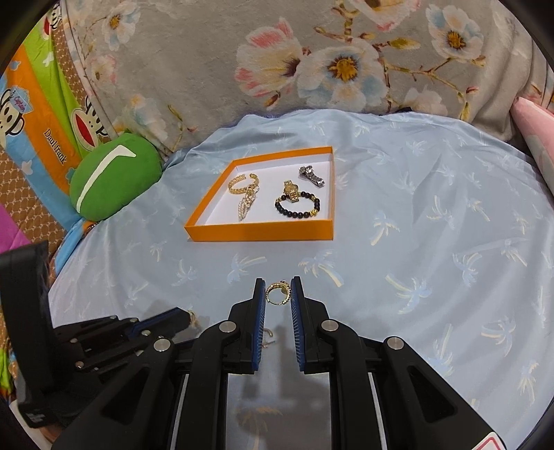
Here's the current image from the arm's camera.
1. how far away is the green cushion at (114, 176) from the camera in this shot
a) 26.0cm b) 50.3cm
b
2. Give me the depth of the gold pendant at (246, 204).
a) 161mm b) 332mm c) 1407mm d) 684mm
b
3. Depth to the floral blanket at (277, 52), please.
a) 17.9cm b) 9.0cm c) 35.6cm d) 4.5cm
c
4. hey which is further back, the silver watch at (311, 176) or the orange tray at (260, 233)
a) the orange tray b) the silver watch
b
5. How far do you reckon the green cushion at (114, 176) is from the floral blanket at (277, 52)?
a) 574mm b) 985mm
a
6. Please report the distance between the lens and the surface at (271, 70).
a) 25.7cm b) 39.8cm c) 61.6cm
b
